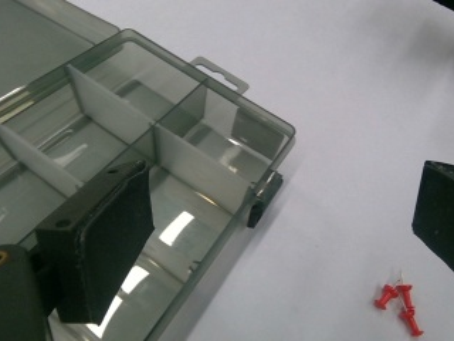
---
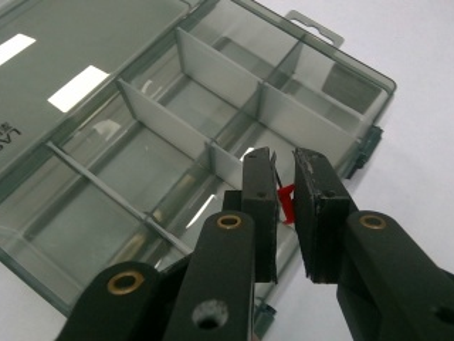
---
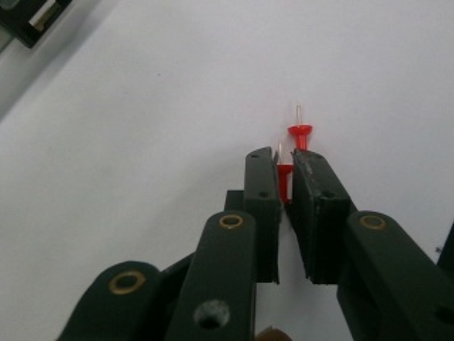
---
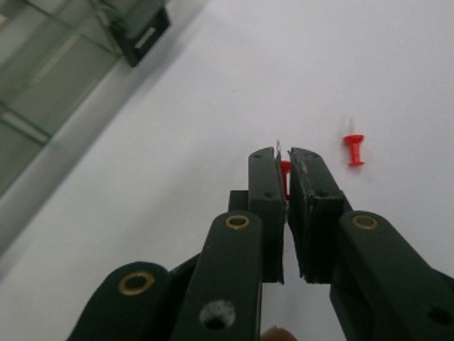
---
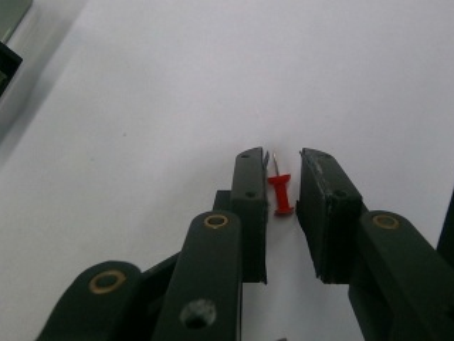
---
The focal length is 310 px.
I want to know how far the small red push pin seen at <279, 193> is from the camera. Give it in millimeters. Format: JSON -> {"answer_mm": 100}
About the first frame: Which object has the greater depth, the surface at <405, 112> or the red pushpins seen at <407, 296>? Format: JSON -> {"answer": "surface at <405, 112>"}
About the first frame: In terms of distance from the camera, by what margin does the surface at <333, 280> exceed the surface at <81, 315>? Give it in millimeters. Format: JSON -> {"answer_mm": 113}
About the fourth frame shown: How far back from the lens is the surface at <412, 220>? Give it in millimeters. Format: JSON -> {"answer_mm": 129}
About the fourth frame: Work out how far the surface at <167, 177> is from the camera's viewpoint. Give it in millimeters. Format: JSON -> {"answer_mm": 132}
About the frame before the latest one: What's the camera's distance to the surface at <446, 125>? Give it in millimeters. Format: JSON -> {"answer_mm": 141}
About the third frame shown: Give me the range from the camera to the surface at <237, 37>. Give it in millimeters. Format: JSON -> {"answer_mm": 124}
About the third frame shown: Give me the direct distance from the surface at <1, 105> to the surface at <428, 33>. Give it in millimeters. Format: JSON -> {"answer_mm": 173}
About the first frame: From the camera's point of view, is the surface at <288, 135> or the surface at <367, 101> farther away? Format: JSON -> {"answer": "surface at <367, 101>"}
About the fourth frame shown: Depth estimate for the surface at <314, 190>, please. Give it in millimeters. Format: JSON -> {"answer_mm": 77}
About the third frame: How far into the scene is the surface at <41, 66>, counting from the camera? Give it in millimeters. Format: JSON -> {"answer_mm": 120}
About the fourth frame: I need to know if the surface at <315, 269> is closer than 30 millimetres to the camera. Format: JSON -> {"answer": false}
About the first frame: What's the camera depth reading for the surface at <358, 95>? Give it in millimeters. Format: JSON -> {"answer_mm": 272}
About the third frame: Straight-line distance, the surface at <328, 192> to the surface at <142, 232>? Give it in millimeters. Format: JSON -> {"answer_mm": 66}
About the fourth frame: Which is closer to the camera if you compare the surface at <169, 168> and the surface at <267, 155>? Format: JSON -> {"answer": "surface at <267, 155>"}
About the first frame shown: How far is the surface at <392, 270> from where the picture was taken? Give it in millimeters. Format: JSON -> {"answer_mm": 189}
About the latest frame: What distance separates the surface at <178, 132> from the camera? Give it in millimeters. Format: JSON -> {"answer_mm": 116}
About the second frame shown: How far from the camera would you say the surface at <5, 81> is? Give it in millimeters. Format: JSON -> {"answer_mm": 218}
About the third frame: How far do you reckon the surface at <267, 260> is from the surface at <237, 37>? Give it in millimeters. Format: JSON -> {"answer_mm": 90}
